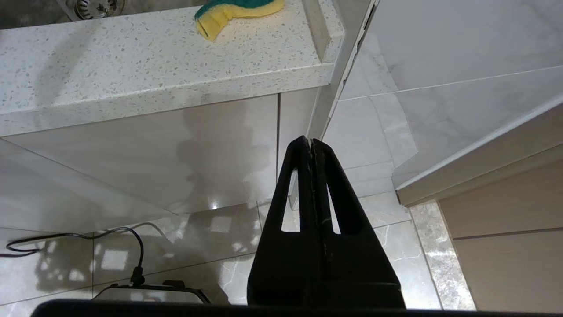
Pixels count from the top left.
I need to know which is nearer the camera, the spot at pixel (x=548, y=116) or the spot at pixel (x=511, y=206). spot at pixel (x=548, y=116)
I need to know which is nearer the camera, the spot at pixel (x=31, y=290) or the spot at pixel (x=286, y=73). spot at pixel (x=286, y=73)
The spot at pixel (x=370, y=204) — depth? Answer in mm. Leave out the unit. 945
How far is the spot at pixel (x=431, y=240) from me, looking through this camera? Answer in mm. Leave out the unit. 893
